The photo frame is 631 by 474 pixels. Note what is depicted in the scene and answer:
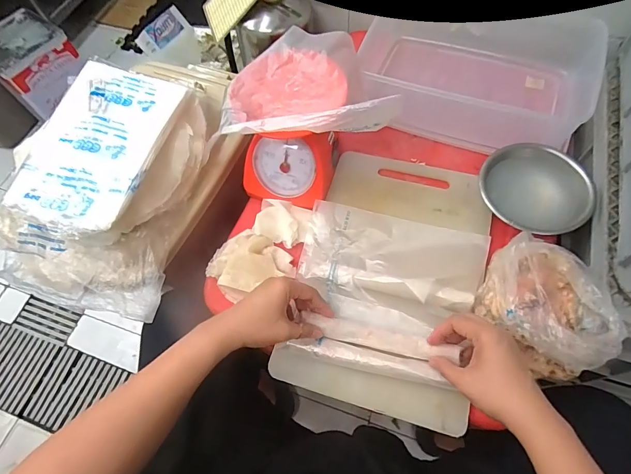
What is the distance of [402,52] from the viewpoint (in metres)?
0.755

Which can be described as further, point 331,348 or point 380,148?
point 380,148

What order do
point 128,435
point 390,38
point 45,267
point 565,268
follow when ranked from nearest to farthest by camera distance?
point 128,435
point 565,268
point 45,267
point 390,38

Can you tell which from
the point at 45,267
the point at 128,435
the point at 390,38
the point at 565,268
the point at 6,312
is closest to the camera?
the point at 128,435

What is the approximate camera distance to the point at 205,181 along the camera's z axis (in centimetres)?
63.9

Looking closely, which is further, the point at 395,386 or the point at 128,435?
the point at 395,386

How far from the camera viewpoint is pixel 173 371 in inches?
14.82

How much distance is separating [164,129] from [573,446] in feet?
2.050

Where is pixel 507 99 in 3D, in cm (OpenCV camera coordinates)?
(36.9, -26.4, 70.8)

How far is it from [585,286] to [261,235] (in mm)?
441

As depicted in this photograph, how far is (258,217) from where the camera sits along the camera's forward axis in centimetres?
57.8

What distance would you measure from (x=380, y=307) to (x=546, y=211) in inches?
11.32

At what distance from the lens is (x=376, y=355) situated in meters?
0.471

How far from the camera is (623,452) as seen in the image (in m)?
0.497

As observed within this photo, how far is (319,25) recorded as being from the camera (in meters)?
0.826

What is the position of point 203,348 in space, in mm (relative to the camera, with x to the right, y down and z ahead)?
(-121, 120, 395)

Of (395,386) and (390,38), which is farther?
(390,38)

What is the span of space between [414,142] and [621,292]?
377 millimetres

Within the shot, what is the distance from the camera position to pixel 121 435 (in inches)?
13.36

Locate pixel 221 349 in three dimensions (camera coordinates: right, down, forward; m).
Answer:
(-0.102, 0.122, 0.401)

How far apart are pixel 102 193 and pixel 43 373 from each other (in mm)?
931

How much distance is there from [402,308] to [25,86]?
1.398 meters

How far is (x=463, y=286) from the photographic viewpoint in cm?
50.5
